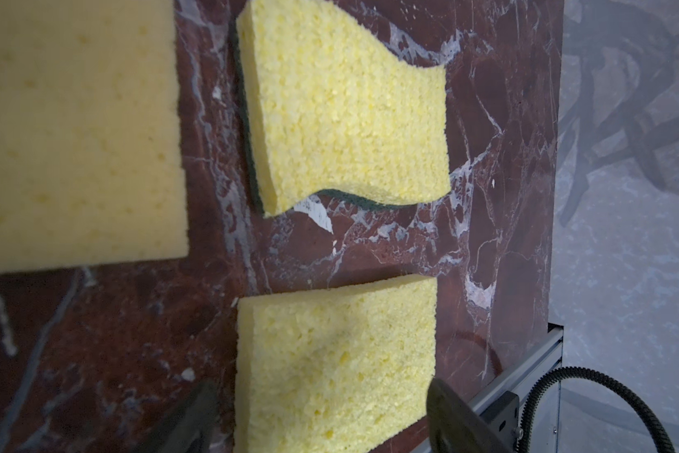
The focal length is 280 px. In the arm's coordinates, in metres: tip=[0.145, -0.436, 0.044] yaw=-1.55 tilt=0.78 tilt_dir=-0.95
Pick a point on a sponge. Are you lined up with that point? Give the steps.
Sponge: pixel (332, 377)
Going straight down, the gripper lands at: (294, 375)
Gap right in the picture ≈ 0.020 m
Gap up in the picture ≈ -0.007 m
Picture right, in the arm's axes = (cos(yaw), sin(yaw)) = (cos(-1.55), sin(-1.55)) = (0.021, -1.000)
Picture up, in the arm's axes = (-sin(yaw), cos(yaw)) = (1.000, 0.021)
Move = gap right * picture right + gap up * picture up = 0.020 * (0.021, -1.000) + (-0.007) * (1.000, 0.021) = (-0.007, -0.020) m
Goal = tip + move = (0.145, -0.436) + (-0.007, -0.020) = (0.138, -0.456) m
Distance to move = sqrt((-0.007)^2 + (-0.020)^2) = 0.021 m
Lined up (within 0.02 m)? 0.021 >= 0.02, so no
